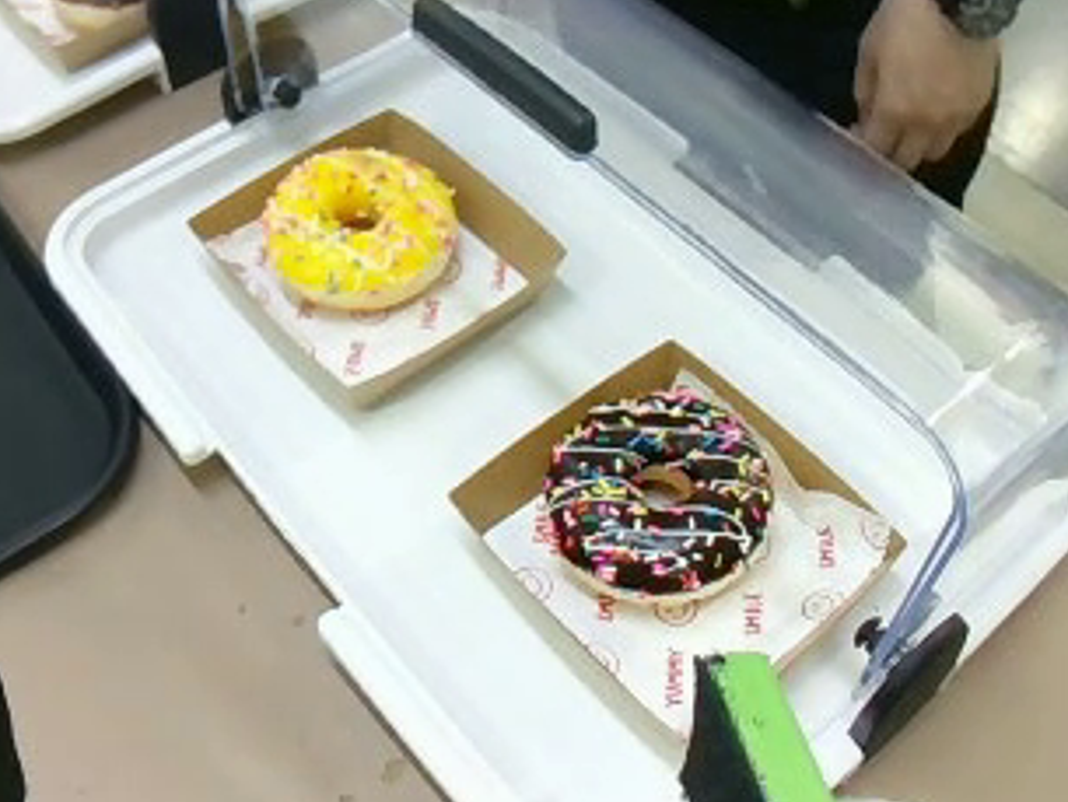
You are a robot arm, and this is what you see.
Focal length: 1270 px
**Question:** For a 4.3 centimeters opening, is the crumb-topped donut at column 660, row 481 narrow enough?
**Answer:** No

**Question:** Seen from the camera, which is farther off, the crumb-topped donut at column 660, row 481 or the small brown cardboard tray at column 365, row 358? Tell me briefly.
**Answer:** The small brown cardboard tray is further.

